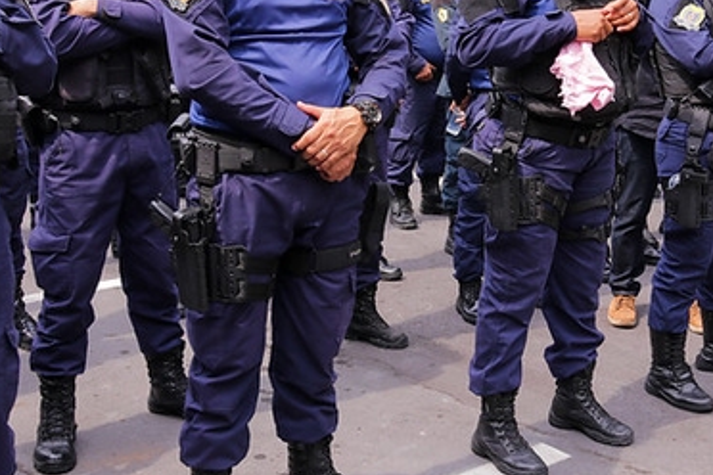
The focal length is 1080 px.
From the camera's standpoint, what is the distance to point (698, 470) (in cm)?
410

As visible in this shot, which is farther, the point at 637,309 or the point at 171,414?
the point at 637,309

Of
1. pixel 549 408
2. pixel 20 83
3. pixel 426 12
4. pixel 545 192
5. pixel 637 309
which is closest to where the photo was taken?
pixel 20 83

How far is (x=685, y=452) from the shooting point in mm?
4253

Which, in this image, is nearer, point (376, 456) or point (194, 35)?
point (194, 35)

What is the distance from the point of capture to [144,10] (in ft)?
13.6

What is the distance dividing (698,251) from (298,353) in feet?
6.75

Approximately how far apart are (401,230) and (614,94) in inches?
162

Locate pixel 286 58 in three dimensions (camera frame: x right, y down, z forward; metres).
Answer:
(-0.21, -0.54, 3.25)

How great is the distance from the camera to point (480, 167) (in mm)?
4056

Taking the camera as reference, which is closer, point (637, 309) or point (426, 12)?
point (637, 309)

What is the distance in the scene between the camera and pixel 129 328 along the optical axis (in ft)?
19.2

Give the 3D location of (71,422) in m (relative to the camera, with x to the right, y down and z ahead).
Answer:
(-1.10, 0.71, 4.37)

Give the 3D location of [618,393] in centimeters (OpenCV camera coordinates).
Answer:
(119, 71, 489)

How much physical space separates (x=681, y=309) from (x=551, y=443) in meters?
0.90

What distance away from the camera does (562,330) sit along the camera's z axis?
4288 mm

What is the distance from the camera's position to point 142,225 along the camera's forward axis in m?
4.40

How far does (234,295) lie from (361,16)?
984 mm

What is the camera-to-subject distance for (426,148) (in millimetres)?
8262

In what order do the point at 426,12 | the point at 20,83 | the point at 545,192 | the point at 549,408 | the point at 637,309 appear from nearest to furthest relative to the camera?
the point at 20,83 < the point at 545,192 < the point at 549,408 < the point at 637,309 < the point at 426,12

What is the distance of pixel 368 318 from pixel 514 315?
167 centimetres

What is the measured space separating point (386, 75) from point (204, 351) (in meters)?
1.02

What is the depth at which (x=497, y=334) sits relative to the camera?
407 cm
